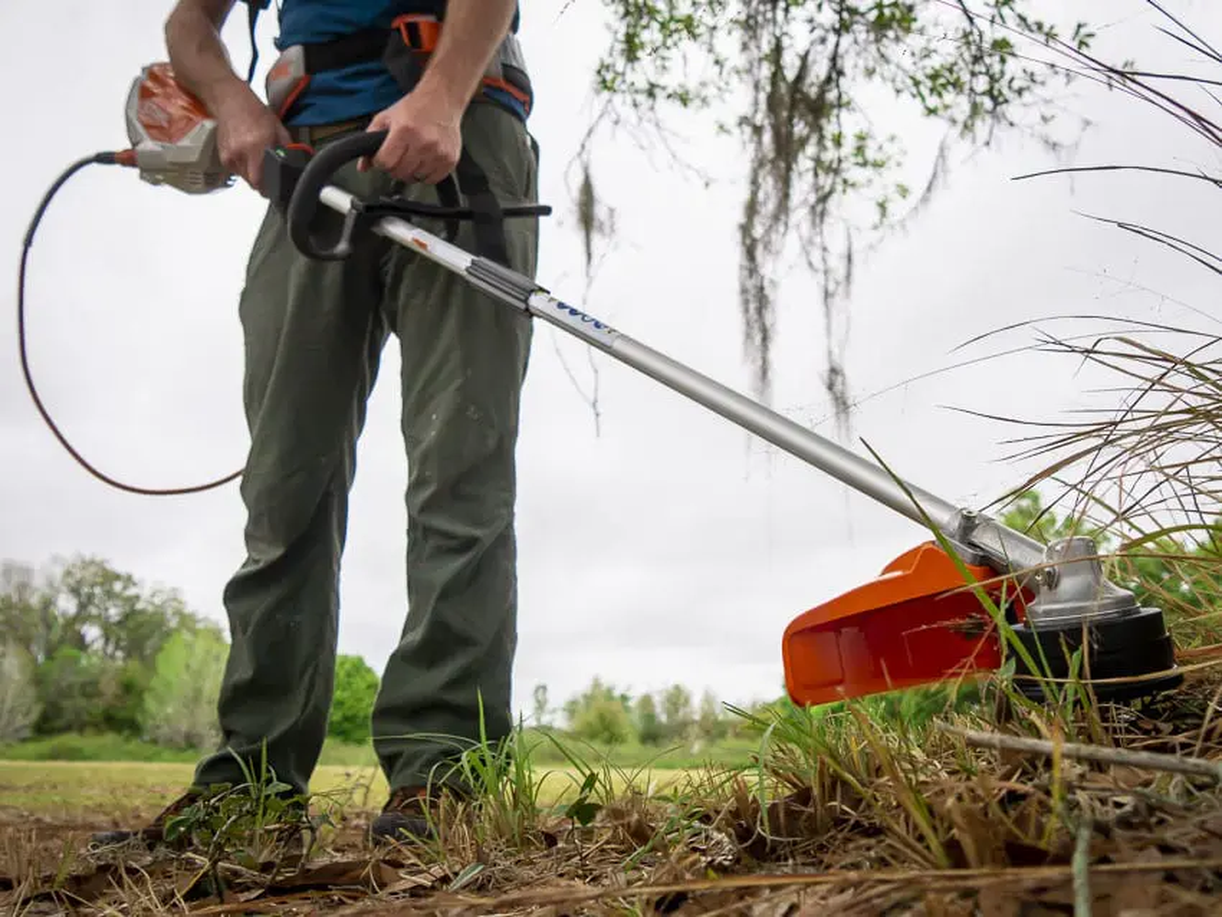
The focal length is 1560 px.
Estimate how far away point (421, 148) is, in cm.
232.2
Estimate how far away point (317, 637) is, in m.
2.68
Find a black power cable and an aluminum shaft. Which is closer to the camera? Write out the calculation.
Black power cable: at (26, 362), depth ≈ 326.7 cm
Aluminum shaft: at (706, 393), depth ≈ 206.3 cm
Depths: 206.3 < 326.7
Answer: aluminum shaft
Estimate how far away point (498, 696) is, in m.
2.41
